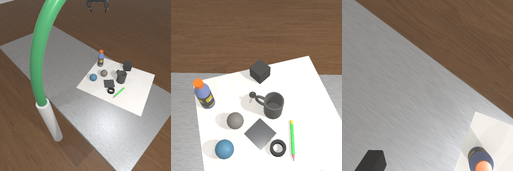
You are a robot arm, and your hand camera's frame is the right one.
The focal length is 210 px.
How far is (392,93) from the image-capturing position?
1.855 feet

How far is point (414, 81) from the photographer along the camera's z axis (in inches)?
22.14

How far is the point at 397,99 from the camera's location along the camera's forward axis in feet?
1.84

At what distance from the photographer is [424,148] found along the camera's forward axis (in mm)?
528

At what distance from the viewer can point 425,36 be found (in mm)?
1243

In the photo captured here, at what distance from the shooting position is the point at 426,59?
1.861 feet

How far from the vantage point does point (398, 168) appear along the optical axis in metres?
0.53

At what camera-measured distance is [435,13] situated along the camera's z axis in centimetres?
125.9

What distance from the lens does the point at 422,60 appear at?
568mm
